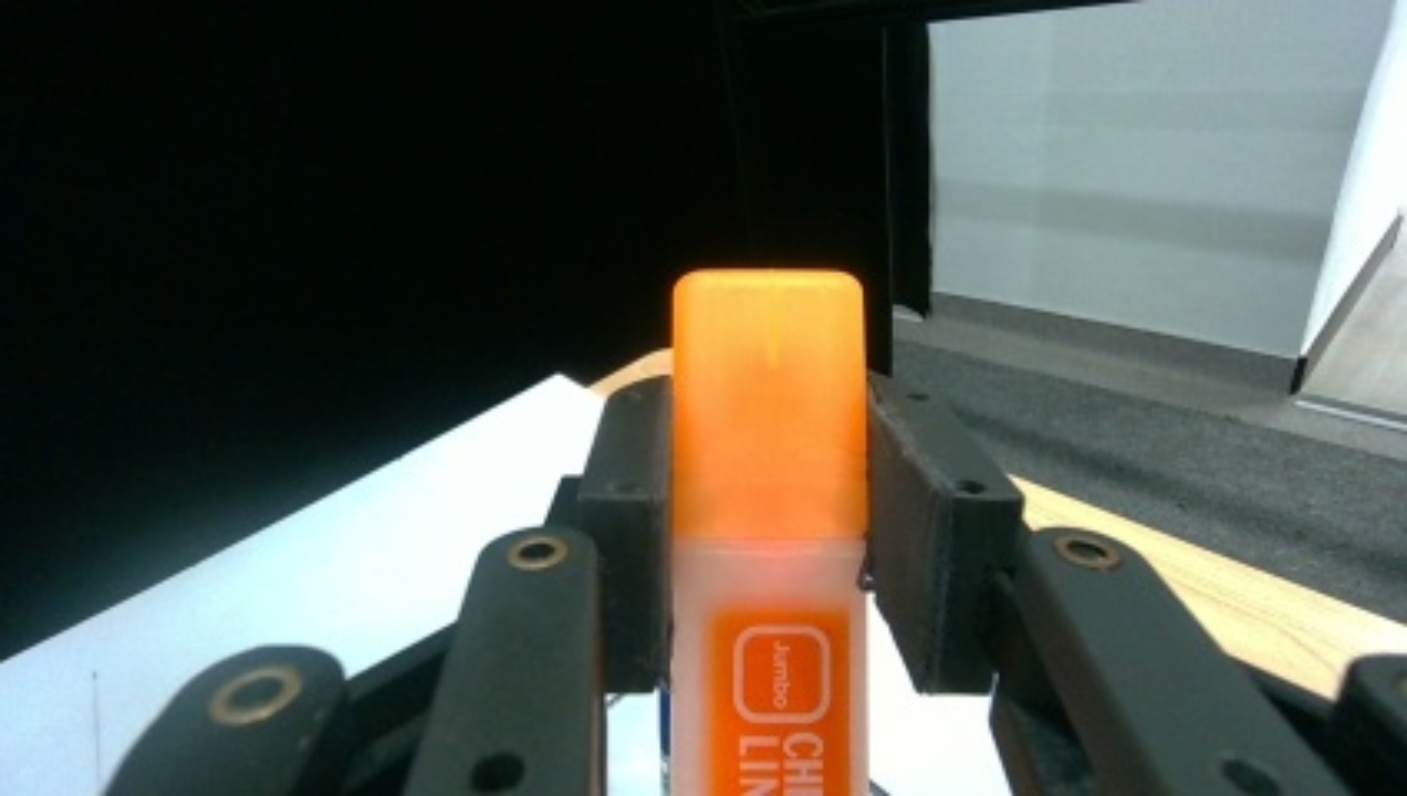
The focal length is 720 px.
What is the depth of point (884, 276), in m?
1.242
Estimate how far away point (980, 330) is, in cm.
174.9
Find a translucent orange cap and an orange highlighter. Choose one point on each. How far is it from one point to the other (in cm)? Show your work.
Translucent orange cap: at (768, 323), depth ≈ 9.2 cm
Orange highlighter: at (768, 509), depth ≈ 9.1 cm
Offset across the image ≈ 2.4 cm
Depth offset = 9.2 − 9.1 = 0.1 cm
Distance = √(offset across the image² + depth offset²) = √(2.4² + 0.1²) = 2.4 cm
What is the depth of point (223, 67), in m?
0.684
